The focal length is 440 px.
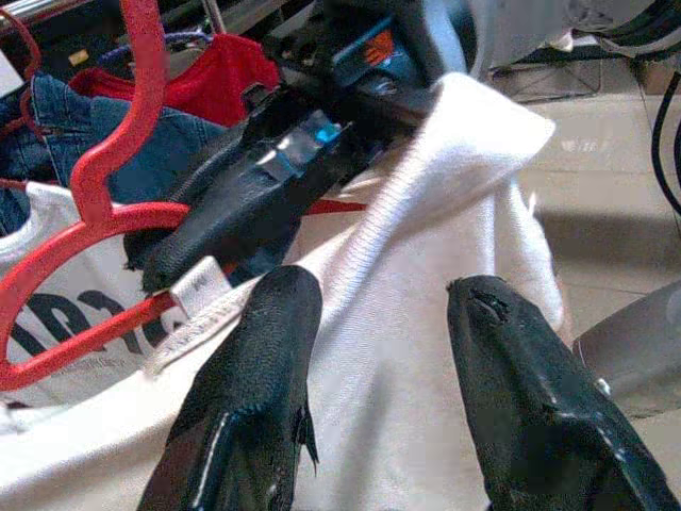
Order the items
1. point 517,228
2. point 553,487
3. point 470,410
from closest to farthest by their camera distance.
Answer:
point 553,487
point 470,410
point 517,228

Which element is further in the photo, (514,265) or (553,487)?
(514,265)

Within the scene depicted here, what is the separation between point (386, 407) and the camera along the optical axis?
14.9 cm

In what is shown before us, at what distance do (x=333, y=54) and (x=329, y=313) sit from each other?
0.07 m

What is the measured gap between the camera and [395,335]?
5.36 inches

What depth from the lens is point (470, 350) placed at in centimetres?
8.6

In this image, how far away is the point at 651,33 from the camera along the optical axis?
21.1 cm

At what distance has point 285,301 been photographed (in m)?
0.08

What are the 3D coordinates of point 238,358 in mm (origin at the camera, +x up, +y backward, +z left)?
(-16, -68, 16)

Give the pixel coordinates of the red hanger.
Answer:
[92,185]

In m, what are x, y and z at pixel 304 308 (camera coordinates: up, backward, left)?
(-0.010, -0.085, 0.008)

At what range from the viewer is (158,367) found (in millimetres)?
119

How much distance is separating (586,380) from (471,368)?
0.02m

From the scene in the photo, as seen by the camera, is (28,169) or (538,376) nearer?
(538,376)

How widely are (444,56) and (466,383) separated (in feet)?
0.32

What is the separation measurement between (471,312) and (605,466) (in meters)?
0.03

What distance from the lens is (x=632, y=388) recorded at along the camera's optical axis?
330 millimetres

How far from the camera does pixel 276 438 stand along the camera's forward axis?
6.5 centimetres
